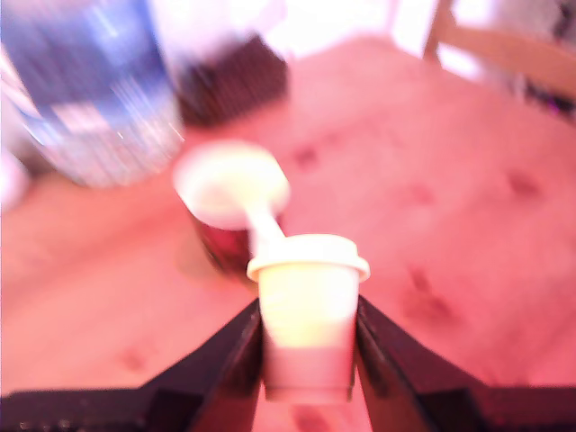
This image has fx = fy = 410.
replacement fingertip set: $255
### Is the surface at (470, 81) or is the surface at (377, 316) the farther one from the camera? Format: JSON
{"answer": "surface at (470, 81)"}

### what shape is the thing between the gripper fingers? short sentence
It's roughly cylindrical, with a wider rim at the top.

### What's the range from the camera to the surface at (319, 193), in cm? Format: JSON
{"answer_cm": 46}

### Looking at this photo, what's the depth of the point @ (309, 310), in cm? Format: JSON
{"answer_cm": 10}

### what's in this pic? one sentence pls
A gripper holds a small pale cup-like item with a rim above a reddish wooden table, with a blurry dark container with a pale top, a dark block-like object and a clear and blue container behind it.

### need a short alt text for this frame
Robot gripper working over a wooden tabletop with blurry objects in the background.

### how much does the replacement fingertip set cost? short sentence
The replacement fingertip set costs $255.

